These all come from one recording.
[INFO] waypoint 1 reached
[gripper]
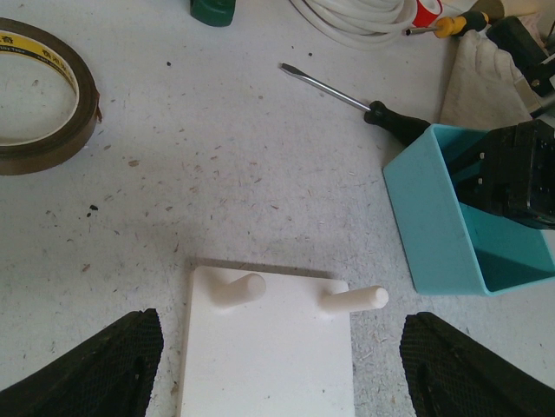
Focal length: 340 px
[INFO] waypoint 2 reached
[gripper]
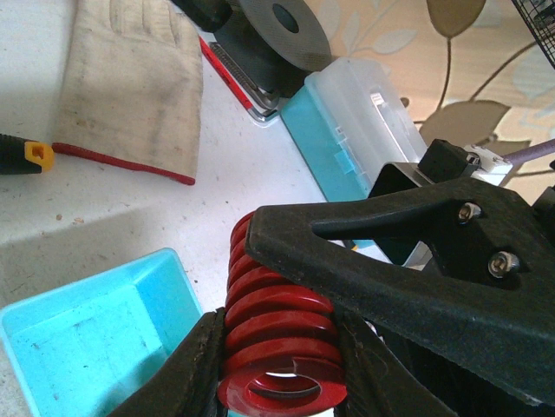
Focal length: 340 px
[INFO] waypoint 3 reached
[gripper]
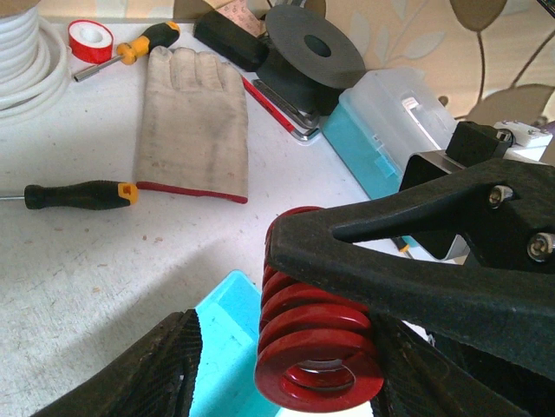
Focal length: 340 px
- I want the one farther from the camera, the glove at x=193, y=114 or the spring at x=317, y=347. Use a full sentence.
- Between the glove at x=193, y=114 and the spring at x=317, y=347, the one lying at greater depth is the glove.
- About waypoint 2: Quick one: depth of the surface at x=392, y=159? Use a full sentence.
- The distance between the lens and the surface at x=392, y=159 is 43.6 cm.
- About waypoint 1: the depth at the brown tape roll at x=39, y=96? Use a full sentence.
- The distance between the lens and the brown tape roll at x=39, y=96 is 22.3 cm.
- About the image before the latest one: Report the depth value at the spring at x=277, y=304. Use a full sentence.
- From where the picture was taken, the spring at x=277, y=304 is about 8.5 cm away.
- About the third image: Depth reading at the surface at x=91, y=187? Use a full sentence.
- Relative to the camera, the surface at x=91, y=187 sits at a depth of 32.7 cm.
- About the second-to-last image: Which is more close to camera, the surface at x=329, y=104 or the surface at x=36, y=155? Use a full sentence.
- Of the surface at x=36, y=155 and the surface at x=329, y=104, the one nearer the lens is the surface at x=36, y=155.
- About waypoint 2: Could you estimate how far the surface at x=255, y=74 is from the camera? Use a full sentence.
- The camera sees the surface at x=255, y=74 at a depth of 49.4 cm.
